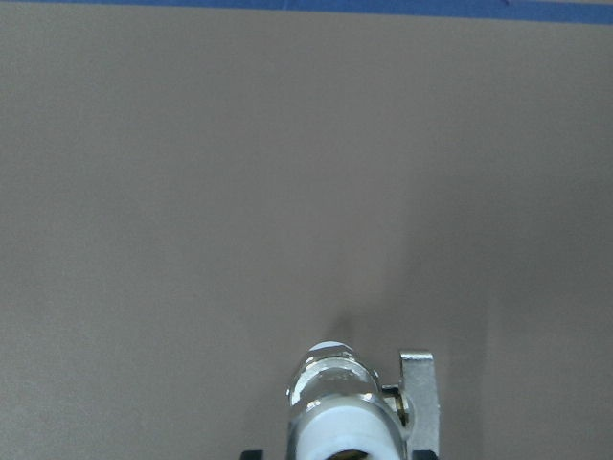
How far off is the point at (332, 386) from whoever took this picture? From where the picture was taken, the point at (332, 386) is about 170 mm away.
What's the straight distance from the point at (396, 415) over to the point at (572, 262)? Measured in 3D, the distance from the point at (396, 415) to the point at (572, 262) is 133 mm.
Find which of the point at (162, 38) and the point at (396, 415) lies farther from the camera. From the camera's viewpoint, the farther of the point at (162, 38) and the point at (396, 415) is the point at (162, 38).
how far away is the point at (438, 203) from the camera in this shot The point at (438, 203) lies at roughly 227 mm from the camera.
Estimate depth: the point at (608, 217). The z-distance from the camera to the point at (608, 217) is 227 mm.
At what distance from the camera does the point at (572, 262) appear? In camera coordinates, the point at (572, 262) has a depth of 228 mm.
